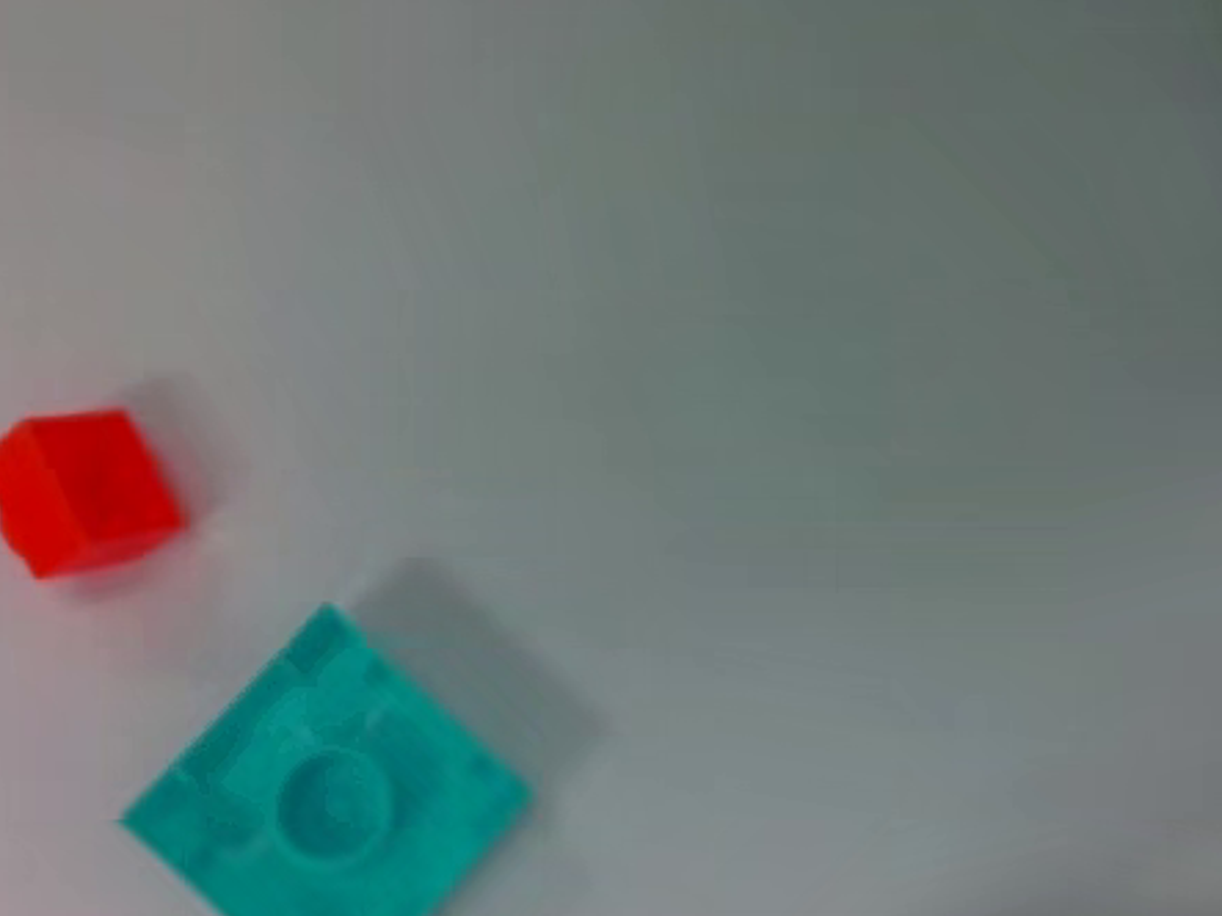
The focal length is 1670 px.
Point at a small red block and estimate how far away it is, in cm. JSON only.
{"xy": [81, 489], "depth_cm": 18.8}
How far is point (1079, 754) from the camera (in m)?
0.21
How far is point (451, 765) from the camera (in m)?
0.19
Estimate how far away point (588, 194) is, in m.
0.21
